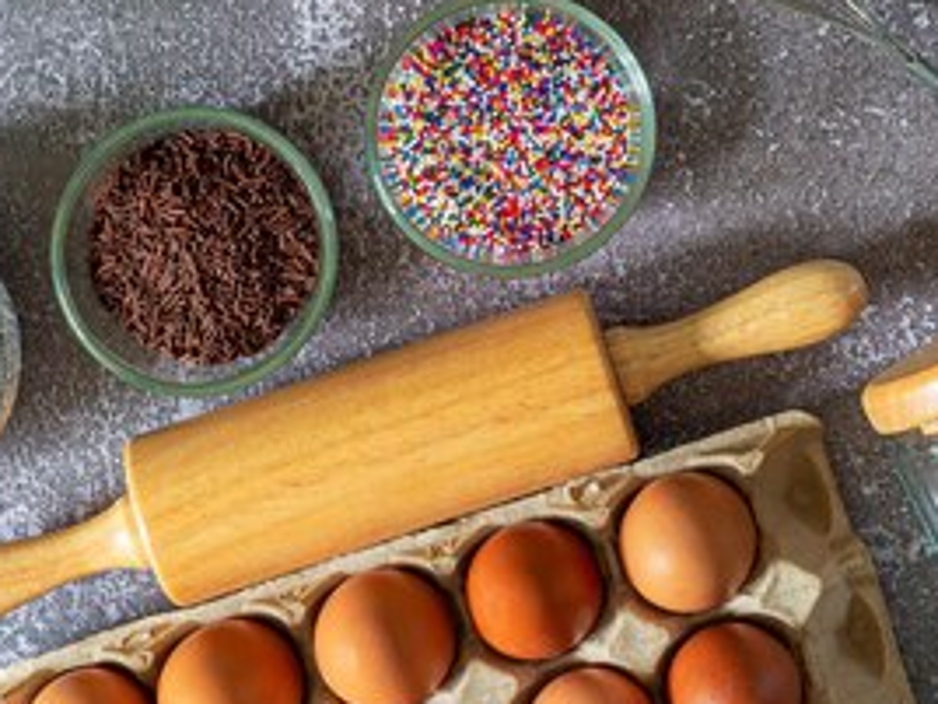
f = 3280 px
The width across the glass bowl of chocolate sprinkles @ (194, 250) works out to 4 inches.
